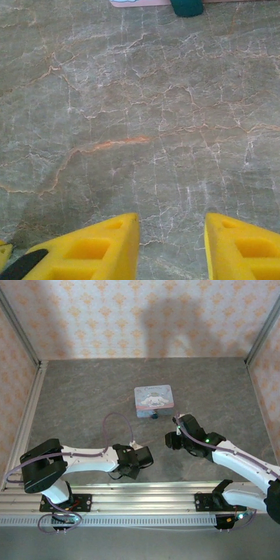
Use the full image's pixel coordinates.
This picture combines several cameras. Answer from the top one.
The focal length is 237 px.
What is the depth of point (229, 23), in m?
0.192
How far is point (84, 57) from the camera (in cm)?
23.3
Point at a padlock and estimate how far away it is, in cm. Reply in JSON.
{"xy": [185, 2], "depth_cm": 18.7}
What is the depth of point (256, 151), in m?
0.171
